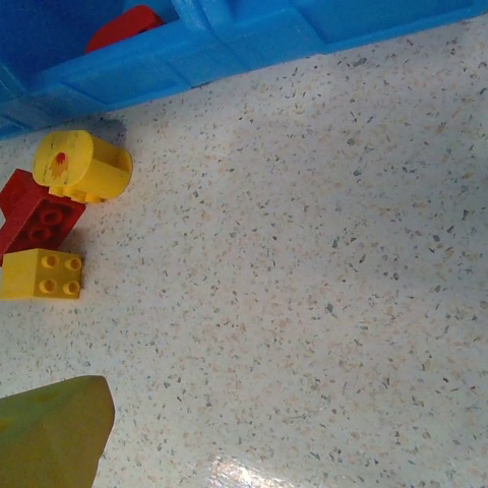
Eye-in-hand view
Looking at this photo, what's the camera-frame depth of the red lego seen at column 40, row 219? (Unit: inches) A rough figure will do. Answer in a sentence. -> Its depth is about 11 inches.
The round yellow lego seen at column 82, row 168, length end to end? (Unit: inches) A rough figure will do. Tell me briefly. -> Maybe 3 inches.
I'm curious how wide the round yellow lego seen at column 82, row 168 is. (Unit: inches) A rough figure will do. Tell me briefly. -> About 2 inches, judging by the image.
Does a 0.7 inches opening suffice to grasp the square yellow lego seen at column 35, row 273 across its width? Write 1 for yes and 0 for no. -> 0
